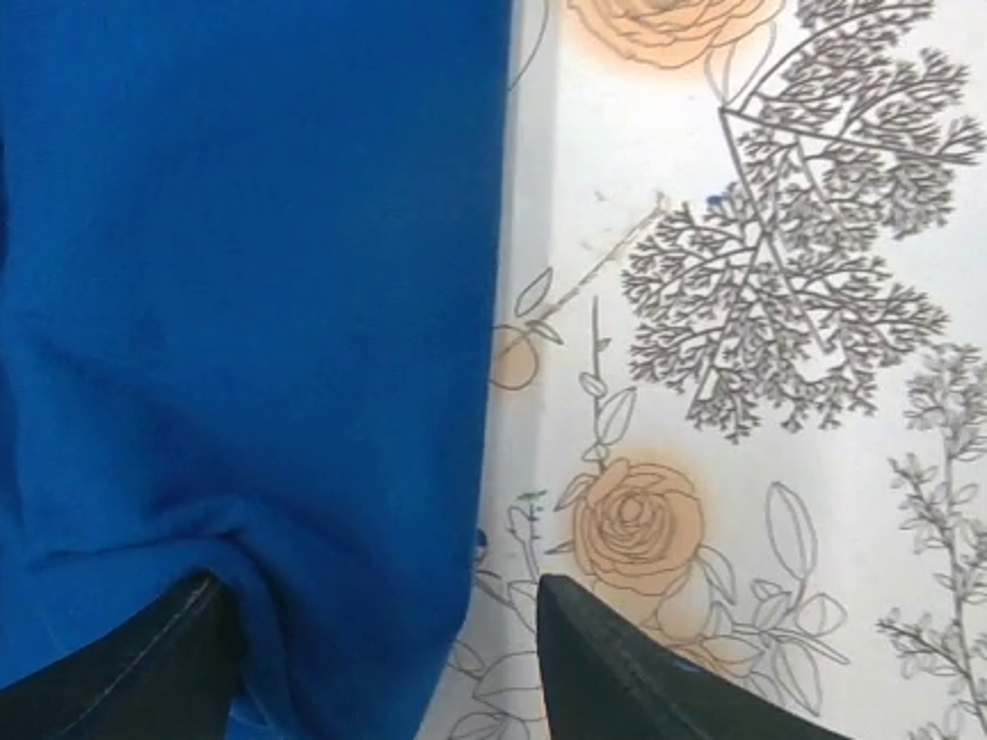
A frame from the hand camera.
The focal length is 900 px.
Input: Left of the end effector or right of it, where's the blue fabric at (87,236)?
Output: left
Input: Does the TCP fall short of the blue fabric after 2 cm along its heading? True or false?
Output: True
